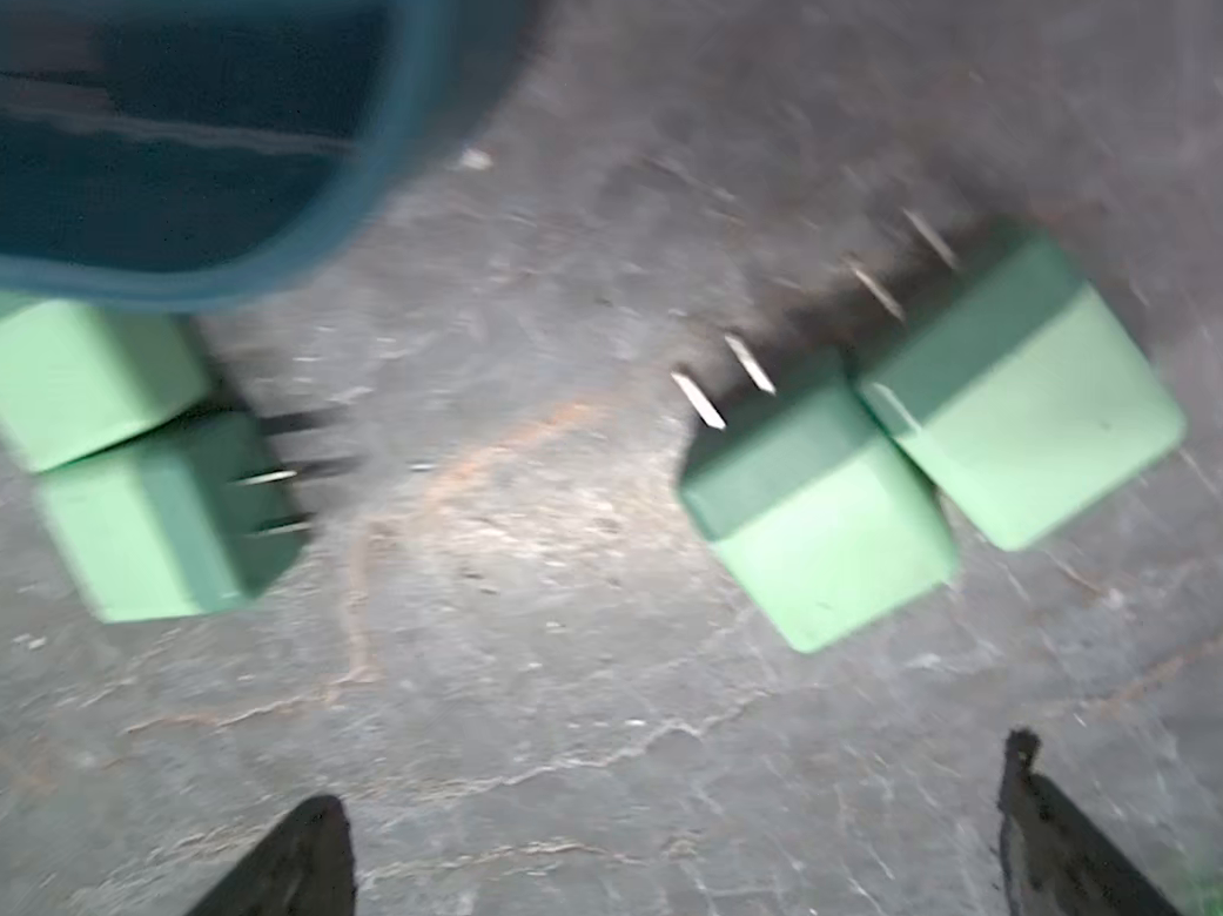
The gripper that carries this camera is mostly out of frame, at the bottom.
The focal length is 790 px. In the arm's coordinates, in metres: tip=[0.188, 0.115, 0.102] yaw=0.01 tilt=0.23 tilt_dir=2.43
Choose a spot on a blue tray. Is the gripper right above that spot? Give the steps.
Blue tray: pixel (48, 9)
Spot straight below the gripper: (738, 565)
Gap right in the picture ≈ -0.161 m
Gap up in the picture ≈ 0.104 m
Picture right, in the arm's axes = (cos(yaw), sin(yaw)) = (cos(0.01), sin(0.01)) = (1.000, 0.010)
Picture up, in the arm's axes = (-sin(yaw), cos(yaw)) = (-0.010, 1.000)
Move = gap right × picture right + gap up × picture up = -0.161 × (1.000, 0.010) + 0.104 × (-0.010, 1.000) = (-0.162, 0.102) m
Target = tip + move = (0.188, 0.115) + (-0.162, 0.102) = (0.026, 0.217) m
Length of the move = √((-0.162)² + 0.102²) = 0.191 m
Lined up (within 0.02 m)? 0.191 ≥ 0.02, so no
